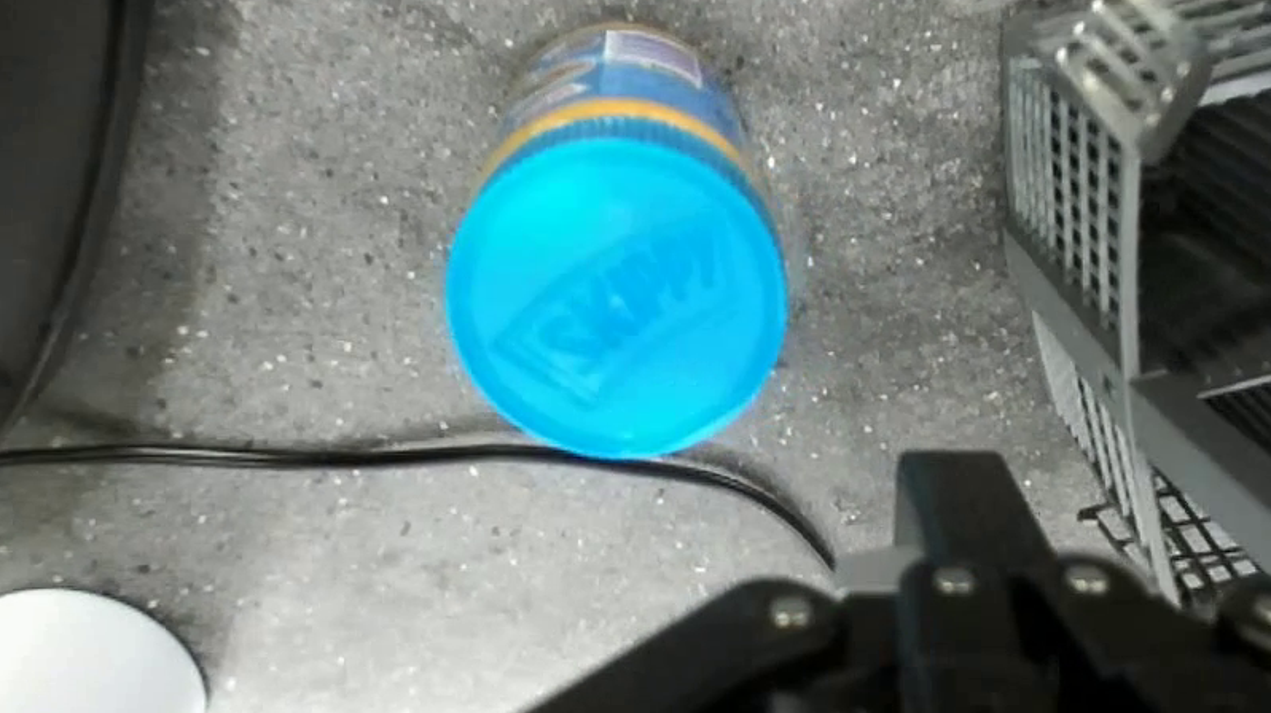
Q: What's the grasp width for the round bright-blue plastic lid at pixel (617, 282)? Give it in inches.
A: 2.8 in
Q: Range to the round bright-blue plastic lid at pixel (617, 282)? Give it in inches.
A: 9.7 in
